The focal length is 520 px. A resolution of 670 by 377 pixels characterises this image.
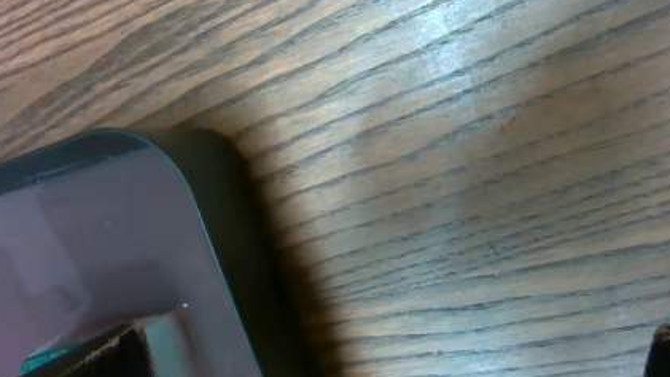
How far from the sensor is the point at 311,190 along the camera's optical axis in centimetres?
18.8

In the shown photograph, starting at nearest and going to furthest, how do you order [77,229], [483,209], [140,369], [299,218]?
[140,369], [483,209], [299,218], [77,229]

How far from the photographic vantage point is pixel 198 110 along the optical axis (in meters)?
0.194

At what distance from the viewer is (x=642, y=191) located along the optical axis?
0.152 m

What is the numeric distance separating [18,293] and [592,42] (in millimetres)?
251

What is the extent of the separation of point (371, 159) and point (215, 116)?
0.060m

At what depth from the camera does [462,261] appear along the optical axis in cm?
17.8

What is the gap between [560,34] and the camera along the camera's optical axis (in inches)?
5.79

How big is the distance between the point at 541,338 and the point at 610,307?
2.6 centimetres

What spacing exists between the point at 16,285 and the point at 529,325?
0.214m

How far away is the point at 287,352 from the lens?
190 mm

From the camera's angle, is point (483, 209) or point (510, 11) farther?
point (483, 209)

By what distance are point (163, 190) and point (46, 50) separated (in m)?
0.070

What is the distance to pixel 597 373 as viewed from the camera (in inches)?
6.83

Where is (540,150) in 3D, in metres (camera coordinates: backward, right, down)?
(-0.159, 0.066, -0.012)

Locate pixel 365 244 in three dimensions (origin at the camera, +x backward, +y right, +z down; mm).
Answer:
(-188, 11, 20)

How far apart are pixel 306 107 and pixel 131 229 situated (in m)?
0.089

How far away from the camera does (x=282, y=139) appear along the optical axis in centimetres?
18.6

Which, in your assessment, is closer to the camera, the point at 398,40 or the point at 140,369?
the point at 140,369

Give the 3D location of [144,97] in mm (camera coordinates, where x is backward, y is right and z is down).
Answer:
(-199, -70, -34)

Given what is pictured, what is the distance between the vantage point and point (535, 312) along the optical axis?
175 mm

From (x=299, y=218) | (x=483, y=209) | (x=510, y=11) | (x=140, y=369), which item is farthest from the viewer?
(x=299, y=218)

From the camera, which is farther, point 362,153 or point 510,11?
point 362,153
